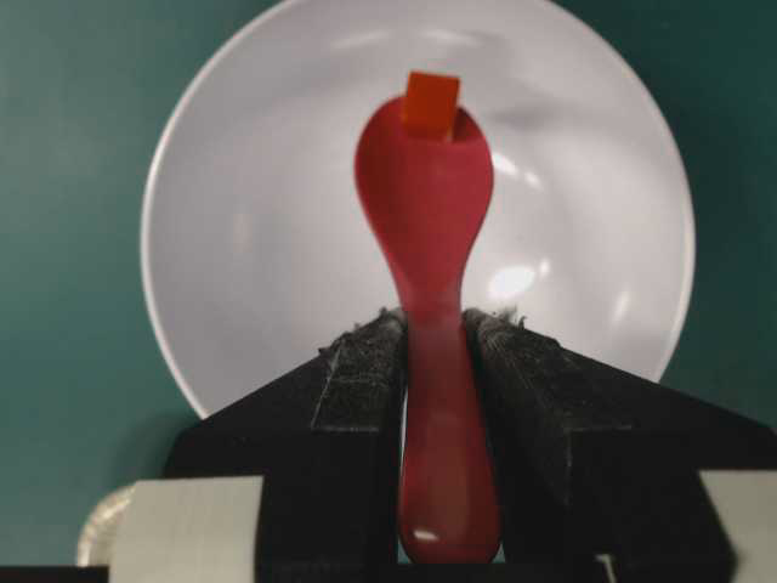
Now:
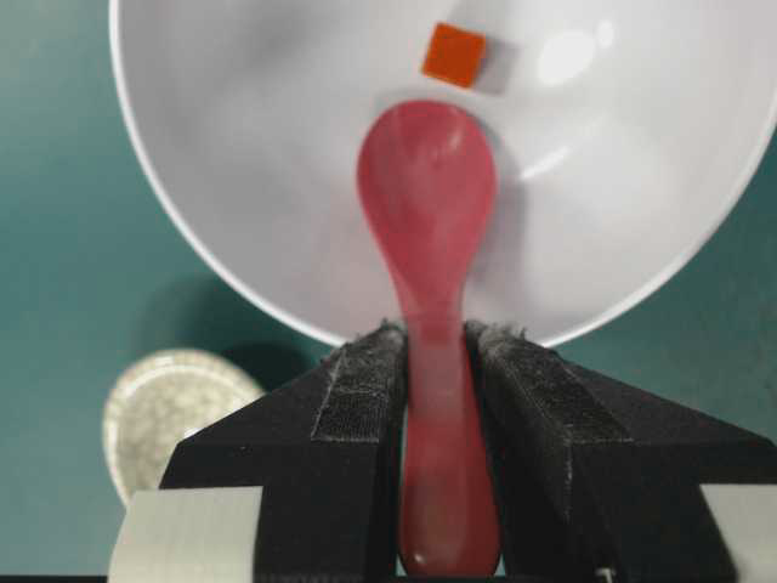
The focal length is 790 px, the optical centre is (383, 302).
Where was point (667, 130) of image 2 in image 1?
[591, 337]
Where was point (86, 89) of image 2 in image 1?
[99, 241]
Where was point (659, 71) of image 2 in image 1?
[587, 287]
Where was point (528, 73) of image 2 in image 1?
[482, 271]
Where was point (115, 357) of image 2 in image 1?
[90, 480]
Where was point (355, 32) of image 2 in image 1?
[341, 223]
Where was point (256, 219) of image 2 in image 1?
[244, 378]
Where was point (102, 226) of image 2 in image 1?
[96, 360]
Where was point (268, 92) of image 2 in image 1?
[264, 268]
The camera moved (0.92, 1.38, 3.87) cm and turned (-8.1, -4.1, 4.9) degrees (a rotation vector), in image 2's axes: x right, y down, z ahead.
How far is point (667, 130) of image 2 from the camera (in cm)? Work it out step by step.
Match in image 1: (591, 337)
Lens distortion: small
With the camera's turn undone = (591, 337) rotated by (8.1, 4.1, -4.9) degrees = (652, 204)
Shift in y = 204 - 130 = 74 px
Pixels from centre = 204 - 302 = -98 px
Depth = (focal length * move down - pixels from centre * move ahead) / shift = (790 * 1.38 - (-98) * 3.87) / 74 = (1090.2 - (-379.26)) / 74 = 1469.46 / 74 = 19.9 cm
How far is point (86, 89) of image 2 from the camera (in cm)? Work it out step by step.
Match in image 1: (99, 241)
Lens distortion: small
With the camera's turn undone = (99, 241) rotated by (8.1, 4.1, -4.9) degrees = (148, 152)
Shift in y = 152 - 89 = 63 px
Pixels from centre = 152 - 302 = -150 px
Depth = (focal length * move down - pixels from centre * move ahead) / shift = (790 * 1.38 - (-150) * 3.87) / 63 = (1090.2 - (-580.5)) / 63 = 1670.7 / 63 = 26.5 cm
